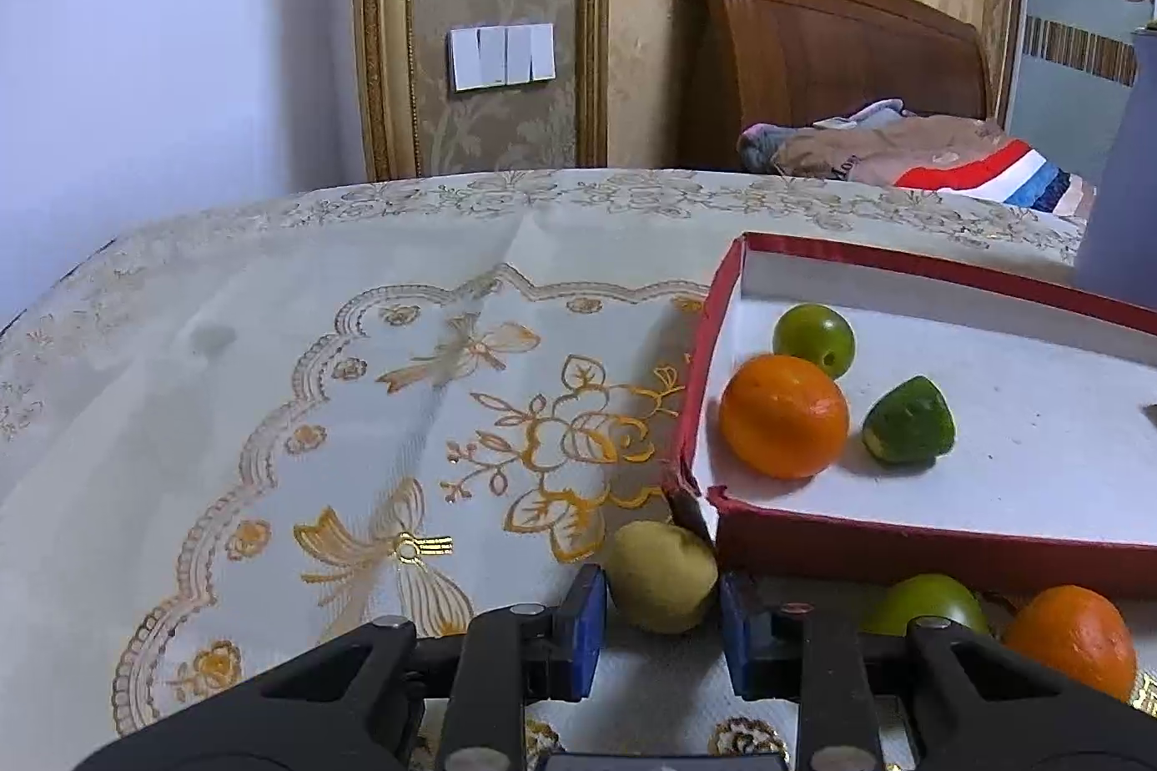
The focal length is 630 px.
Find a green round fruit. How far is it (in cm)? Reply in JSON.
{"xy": [813, 332], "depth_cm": 24.1}
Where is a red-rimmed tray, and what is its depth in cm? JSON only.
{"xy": [1068, 475], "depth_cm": 21.7}
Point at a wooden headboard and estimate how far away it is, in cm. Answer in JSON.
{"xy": [799, 42], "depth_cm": 111.3}
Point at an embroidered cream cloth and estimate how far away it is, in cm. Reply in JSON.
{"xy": [261, 415], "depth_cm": 22.7}
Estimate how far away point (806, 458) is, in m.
0.20
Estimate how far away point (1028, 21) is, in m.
2.43
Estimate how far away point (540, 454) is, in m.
0.22
